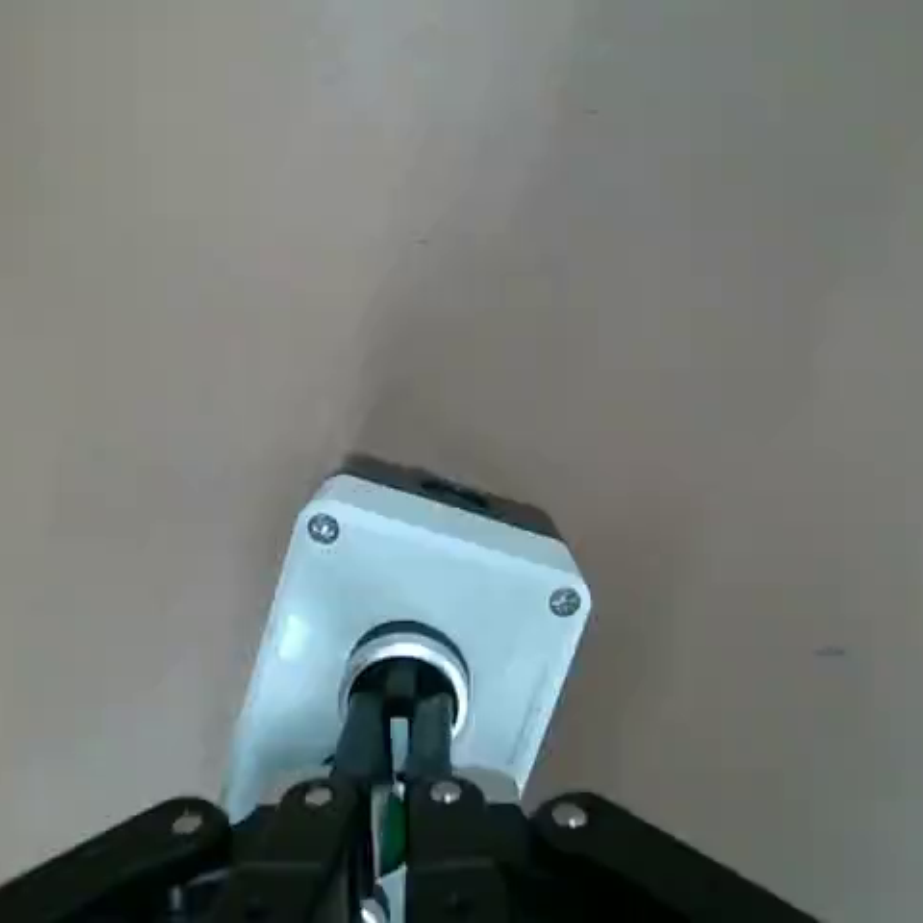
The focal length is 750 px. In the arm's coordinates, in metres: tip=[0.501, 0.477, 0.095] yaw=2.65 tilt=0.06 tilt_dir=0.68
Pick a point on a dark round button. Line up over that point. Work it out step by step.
Dark round button: at (402, 668)
Spot straight below the gripper: (426, 591)
Offset right in the image ≈ -0.001 m
Offset up in the image ≈ 0.010 m (measured in the arm's xy plane; from this camera angle, the point appears below the landing spot)
Image right, in the arm's axes = (cos(yaw), sin(yaw)) = (cos(2.65), sin(2.65)) = (-0.882, 0.472)
Image up, in the arm's axes = (-sin(yaw), cos(yaw)) = (-0.472, -0.882)
Move = offset right * image right + offset up * image up = -0.001 * (-0.882, 0.472) + 0.010 * (-0.472, -0.882) = (-0.004, -0.009) m
Target = tip + move = (0.501, 0.477) + (-0.004, -0.009) = (0.497, 0.468) m
Distance to move = sqrt((-0.004)^2 + (-0.009)^2) = 0.010 m
Lined up before the move (within 0.02 m)? 0.010 < 0.02, so yes
